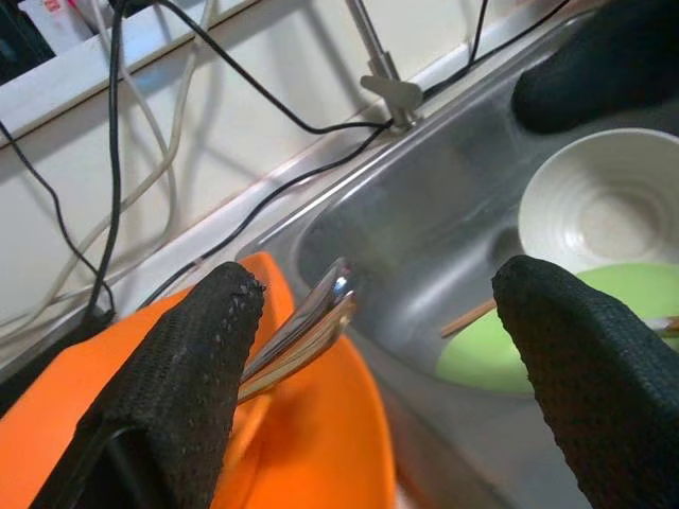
[request] Give me the depth of the point at (537,209).
(A) 0.277 m (B) 0.439 m (C) 0.174 m (D) 0.110 m
[reply] B
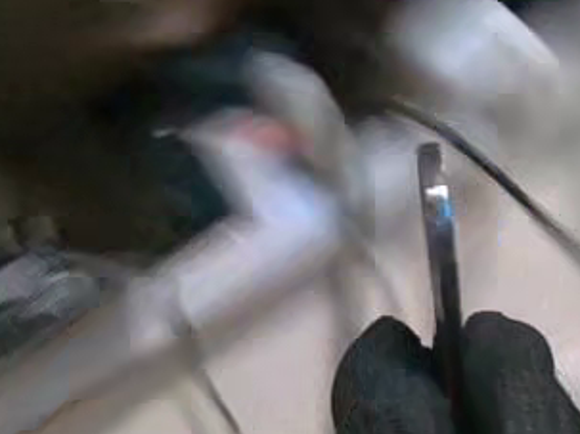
[request] Give me the depth of the point at (481,171).
(A) 5.163 m (B) 1.081 m (C) 2.363 m (D) 0.495 m
[reply] D
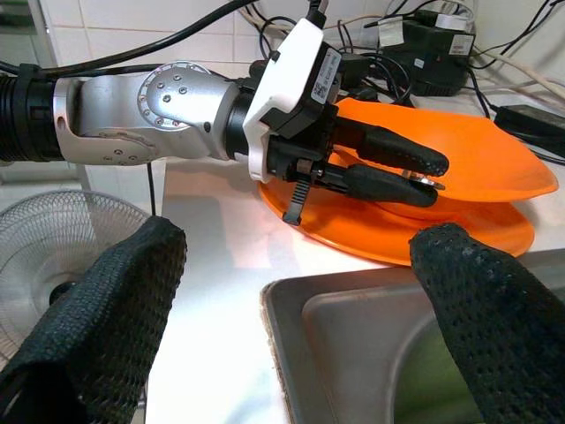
[request] Give me the depth of the point at (258,196).
(A) 0.317 m (B) 0.201 m
[reply] A
